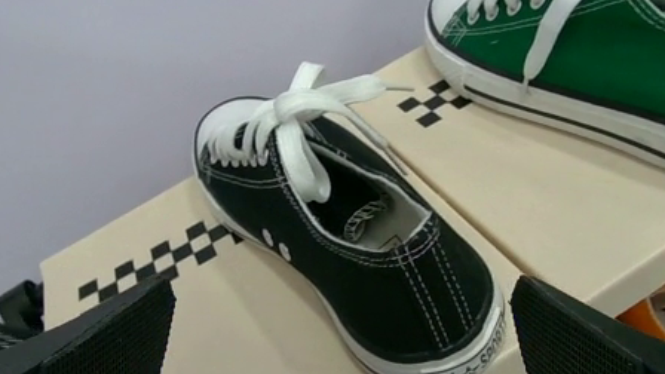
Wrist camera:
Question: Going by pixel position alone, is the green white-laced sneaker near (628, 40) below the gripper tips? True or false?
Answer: False.

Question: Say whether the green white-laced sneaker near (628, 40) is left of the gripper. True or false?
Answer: False.

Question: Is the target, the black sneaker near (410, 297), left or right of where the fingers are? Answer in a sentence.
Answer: To reach the black sneaker near (410, 297), the hand has to go right.

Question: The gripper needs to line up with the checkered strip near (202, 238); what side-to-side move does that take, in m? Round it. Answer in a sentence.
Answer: Taken left-right from the claw, the checkered strip near (202, 238) is located 0.09 m to the left.

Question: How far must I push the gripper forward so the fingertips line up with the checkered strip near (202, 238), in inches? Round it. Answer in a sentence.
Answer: The along-axis distance from the fingertips to the checkered strip near (202, 238) works out to 5 in.

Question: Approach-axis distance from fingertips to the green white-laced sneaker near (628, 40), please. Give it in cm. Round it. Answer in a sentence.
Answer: The axial distance from the jaws to the green white-laced sneaker near (628, 40) is 14 cm.

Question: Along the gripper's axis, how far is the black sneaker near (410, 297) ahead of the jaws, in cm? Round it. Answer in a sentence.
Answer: The forward distance from the fingertips along the gripper's axis to the black sneaker near (410, 297) is 2 cm.

